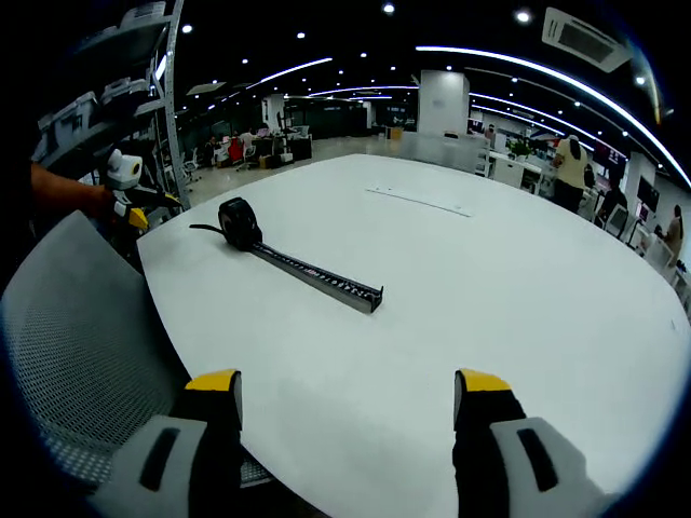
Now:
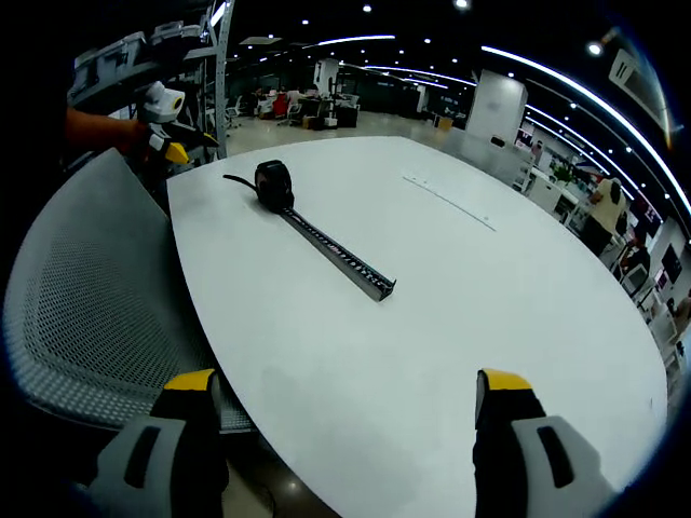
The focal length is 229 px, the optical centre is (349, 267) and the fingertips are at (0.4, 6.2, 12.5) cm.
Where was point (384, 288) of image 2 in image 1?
[373, 298]
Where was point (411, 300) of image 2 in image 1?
[402, 304]
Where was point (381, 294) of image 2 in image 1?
[371, 305]
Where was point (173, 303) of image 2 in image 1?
[160, 360]
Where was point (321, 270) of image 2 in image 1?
[303, 296]
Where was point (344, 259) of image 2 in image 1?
[325, 280]
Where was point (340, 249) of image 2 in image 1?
[318, 271]
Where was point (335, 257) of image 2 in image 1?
[314, 280]
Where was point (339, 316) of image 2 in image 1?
[331, 338]
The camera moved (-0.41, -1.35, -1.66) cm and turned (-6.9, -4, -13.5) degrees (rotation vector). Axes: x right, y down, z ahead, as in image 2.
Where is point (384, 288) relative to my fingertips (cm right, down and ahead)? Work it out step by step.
In image 1: (373, 298)
Lens distortion: small
Corrected for the turn = (373, 298) rotated by (6.9, 4, 13.5) degrees = (384, 277)
Shift in y = 277 - 288 = -11 px
Pixels from centre = 277 - 267 = 10 px
Depth = (focal length * move down - pixels from centre * move ahead) / shift = (229 * (-1.35) - 10 * (-1.66)) / (-11) = (-309.15 - (-16.6)) / (-11) = -292.55 / (-11) = 26.6 cm
Right of the camera = (x - centre x) * depth / focal length = (384 - 349) * 26.6 / 229 = 4.1 cm
Down from the camera = (y - centre y) * depth / focal length = (288 - 267) * 26.6 / 229 = 2.4 cm
Offset = (right, down, depth) - fingertips = (4.1, 2.4, 26.6) - (0.4, 6.2, 12.5) = (3.7, -3.8, 14.1) cm
If I closed now, would that point be between the fingertips? no
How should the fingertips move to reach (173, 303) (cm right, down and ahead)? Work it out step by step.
In image 1: (160, 360)
Lens distortion: too large to triangulate
Depth by eye: about 23.1 cm
Right of the camera: about -23.1 cm
Down from the camera: about 4.8 cm
Offset = (right, down, depth) - fingertips = (-23.1, 4.8, 23.1) - (0.4, 6.2, 12.5) = (-23.5, -1.4, 10.6) cm
If I closed now, would that point be between the fingertips? no
